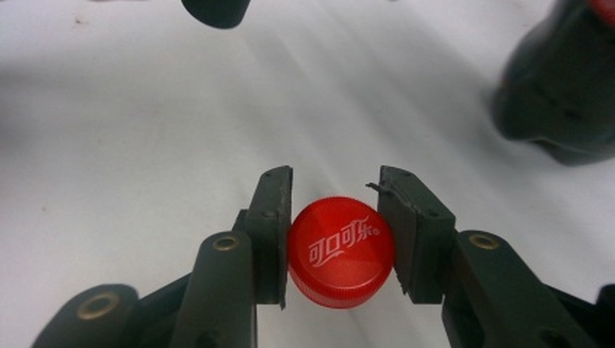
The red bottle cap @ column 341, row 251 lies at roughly 0.08 meters from the camera.
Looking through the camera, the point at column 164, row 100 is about 0.17 meters away.
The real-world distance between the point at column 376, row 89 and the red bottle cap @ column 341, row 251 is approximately 0.10 meters.
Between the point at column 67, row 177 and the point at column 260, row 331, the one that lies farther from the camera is the point at column 67, row 177.
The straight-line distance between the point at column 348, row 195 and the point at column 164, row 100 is 0.11 meters.
